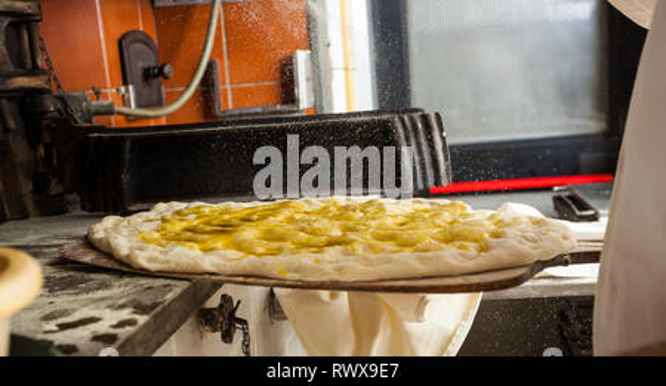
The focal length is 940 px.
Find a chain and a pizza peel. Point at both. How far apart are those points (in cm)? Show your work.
Chain: at (56, 82), depth ≈ 93.7 cm
Pizza peel: at (375, 284), depth ≈ 69.4 cm
Offset across the image ≈ 35.4 cm
Depth offset = 93.7 - 69.4 = 24.3 cm
Total distance = √(offset across the image² + depth offset²) = √(35.4² + 24.3²) = 42.9 cm
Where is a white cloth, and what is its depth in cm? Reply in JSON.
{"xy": [379, 321], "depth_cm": 81.3}
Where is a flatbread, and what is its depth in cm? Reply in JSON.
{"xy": [332, 237], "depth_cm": 79.7}
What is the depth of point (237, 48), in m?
1.032
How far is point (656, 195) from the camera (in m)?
0.605
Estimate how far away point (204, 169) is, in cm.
90.4
